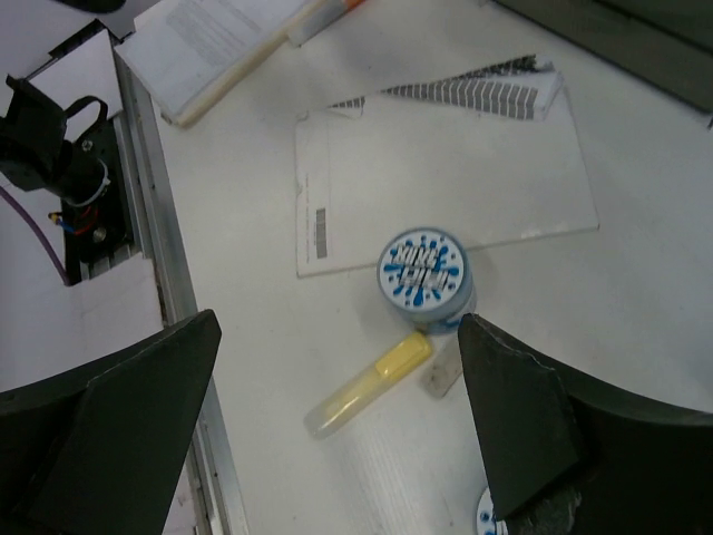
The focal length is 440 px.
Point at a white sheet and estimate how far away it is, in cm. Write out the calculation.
Location: (446, 180)
Edge pixels: (296, 193), (578, 147)
Apparent size = sqrt((578 - 296)^2 + (193 - 147)^2) = 286 px
Real size ≈ 25.8 cm
Distance from the camera = focal length * real size / apparent size = 440 * 25.8 / 286 = 39.7 cm
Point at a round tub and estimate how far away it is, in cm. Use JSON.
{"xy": [423, 273], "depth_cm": 30.0}
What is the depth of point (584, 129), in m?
0.369
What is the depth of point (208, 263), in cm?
45.1
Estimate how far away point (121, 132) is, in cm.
57.4
